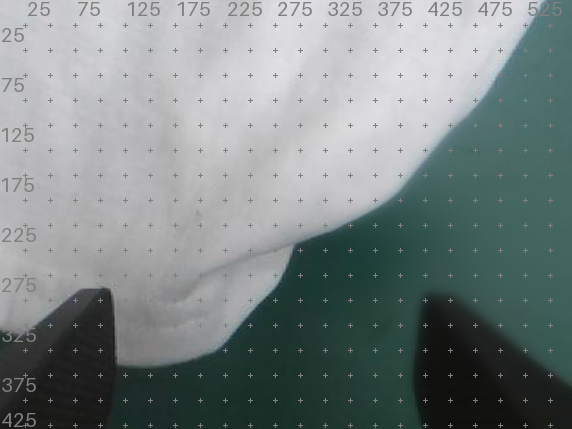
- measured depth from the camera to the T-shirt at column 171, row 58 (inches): 6
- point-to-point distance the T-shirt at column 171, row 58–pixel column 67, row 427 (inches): 4
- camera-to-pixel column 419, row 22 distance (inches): 6
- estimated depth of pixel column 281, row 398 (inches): 7
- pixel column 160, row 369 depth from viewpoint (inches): 7
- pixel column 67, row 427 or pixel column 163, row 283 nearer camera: pixel column 67, row 427
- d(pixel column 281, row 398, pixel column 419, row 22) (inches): 4
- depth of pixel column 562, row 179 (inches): 7
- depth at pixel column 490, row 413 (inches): 4
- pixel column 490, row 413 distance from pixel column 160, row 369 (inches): 4
